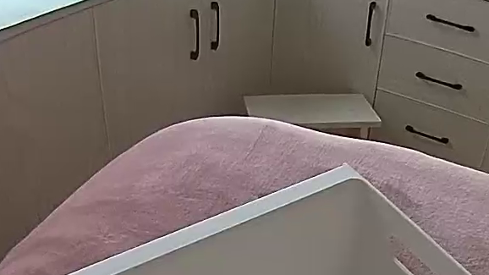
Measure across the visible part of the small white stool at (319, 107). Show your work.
True size: about 36.3 cm
Endpoints: (254, 95), (379, 119)
Size in pixels = sqrt((379 - 254)^2 + (119 - 95)^2) = 127 px
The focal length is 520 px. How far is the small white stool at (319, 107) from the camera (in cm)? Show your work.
Distance = focal length * true size / size in pixels = 520 * 36.3 / 127 = 148.6 cm
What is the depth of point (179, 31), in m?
1.151
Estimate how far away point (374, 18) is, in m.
1.361
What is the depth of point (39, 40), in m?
0.808
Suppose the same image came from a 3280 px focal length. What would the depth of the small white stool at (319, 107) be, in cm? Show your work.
Distance = focal length * true size / size in pixels = 3280 * 36.3 / 127 = 937.5 cm
